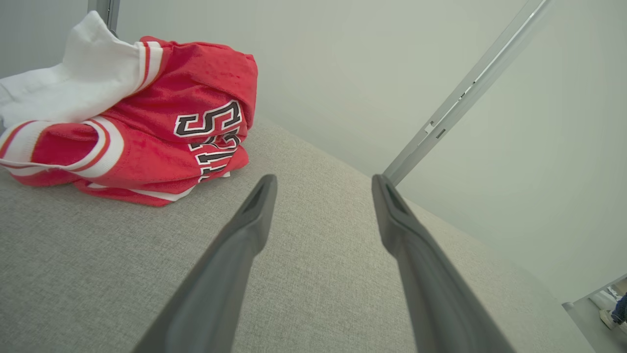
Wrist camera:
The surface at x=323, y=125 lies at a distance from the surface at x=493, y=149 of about 542 millimeters.
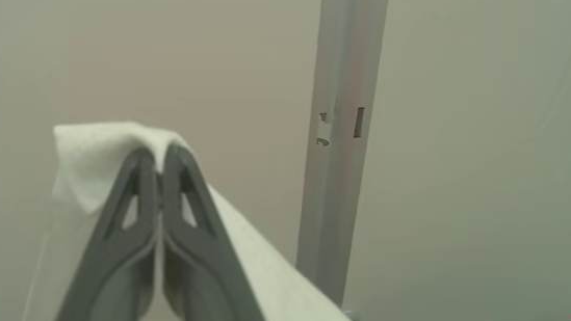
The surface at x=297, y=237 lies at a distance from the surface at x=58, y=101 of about 296 millimeters.
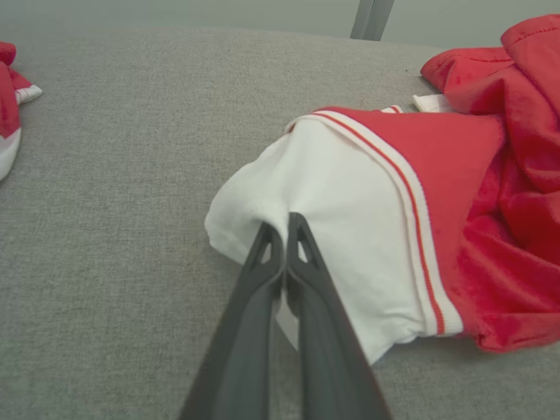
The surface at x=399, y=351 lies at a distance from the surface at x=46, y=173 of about 212 millimeters.
